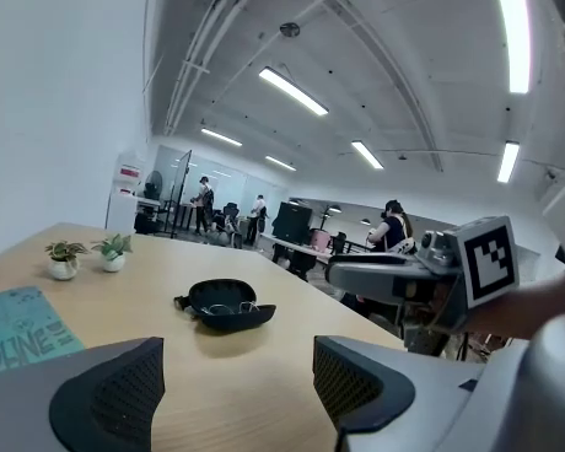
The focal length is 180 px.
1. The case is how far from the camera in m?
0.36
